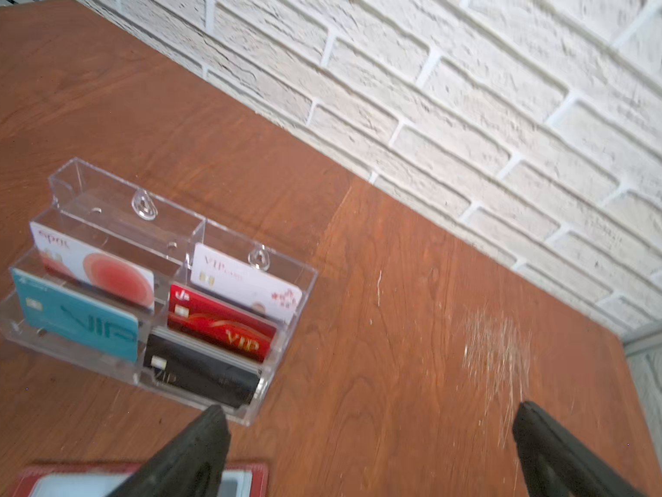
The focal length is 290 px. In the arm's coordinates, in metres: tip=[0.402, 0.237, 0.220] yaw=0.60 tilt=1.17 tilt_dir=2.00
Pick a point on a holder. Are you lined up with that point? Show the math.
Holder: pixel (261, 485)
Where the gripper would land if lowered vertically: (273, 470)
Offset right in the image ≈ -0.009 m
Offset up in the image ≈ -0.010 m
Image right, in the arm's axes = (cos(yaw), sin(yaw)) = (cos(0.60), sin(0.60)) = (0.825, 0.565)
Image up, in the arm's axes = (-sin(yaw), cos(yaw)) = (-0.565, 0.825)
Move = offset right · image right + offset up · image up = -0.009 · (0.825, 0.565) + (-0.010) · (-0.565, 0.825) = (-0.002, -0.013) m
New position = tip + move = (0.402, 0.237) + (-0.002, -0.013) = (0.400, 0.224) m
Length of the move = √((-0.002)² + (-0.013)²) = 0.013 m
Lined up (within 0.02 m)? 0.013 < 0.02, so yes
